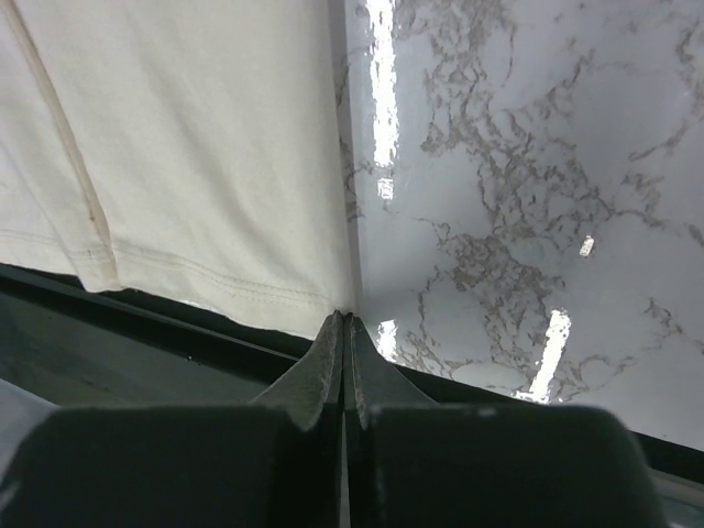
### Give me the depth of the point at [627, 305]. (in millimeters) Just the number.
109

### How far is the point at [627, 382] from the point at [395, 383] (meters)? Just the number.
0.078

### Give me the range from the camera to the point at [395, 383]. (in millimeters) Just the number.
87

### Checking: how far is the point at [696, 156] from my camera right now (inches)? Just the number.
3.4

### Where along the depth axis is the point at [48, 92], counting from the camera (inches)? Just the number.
5.9

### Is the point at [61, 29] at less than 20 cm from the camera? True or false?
true

